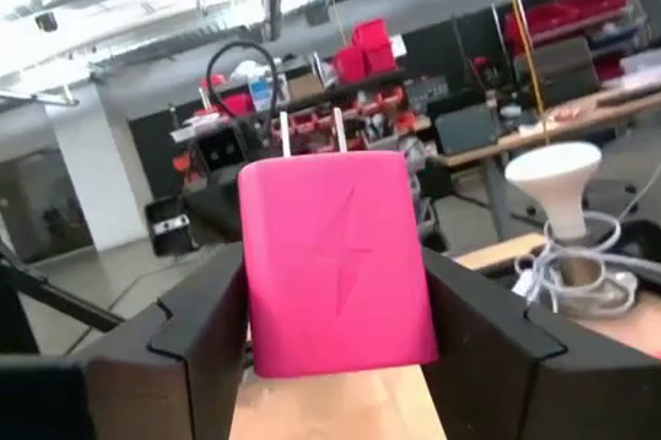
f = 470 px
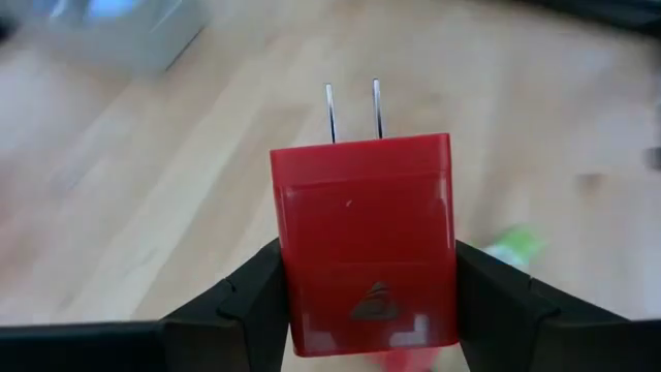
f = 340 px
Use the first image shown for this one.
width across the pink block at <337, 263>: 33 millimeters.
